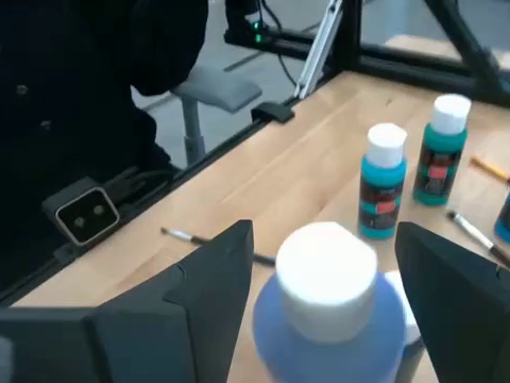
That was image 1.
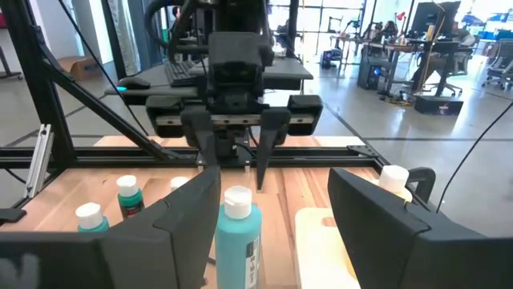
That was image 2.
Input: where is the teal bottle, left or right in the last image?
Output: left
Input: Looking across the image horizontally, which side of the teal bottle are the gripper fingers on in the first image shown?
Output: left
